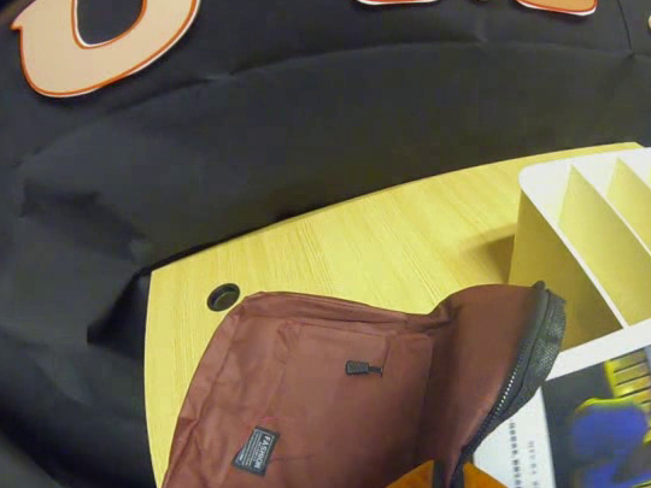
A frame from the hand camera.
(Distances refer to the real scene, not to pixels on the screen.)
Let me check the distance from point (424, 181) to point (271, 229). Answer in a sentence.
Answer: The distance separating point (424, 181) and point (271, 229) is roughly 29.4 cm.
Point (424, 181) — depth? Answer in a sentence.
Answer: The distance from the camera to point (424, 181) is 69.9 cm.
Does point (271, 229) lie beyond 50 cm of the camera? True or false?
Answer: true
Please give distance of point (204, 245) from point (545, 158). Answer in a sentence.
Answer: The Euclidean distance from point (204, 245) to point (545, 158) measures 65.6 cm.
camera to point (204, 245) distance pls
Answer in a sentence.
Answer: From the viewpoint of this photo, point (204, 245) is 65.9 cm away.
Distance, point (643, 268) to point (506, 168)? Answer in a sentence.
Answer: The straight-line distance between point (643, 268) and point (506, 168) is 43.2 cm.
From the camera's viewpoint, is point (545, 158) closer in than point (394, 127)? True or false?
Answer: false
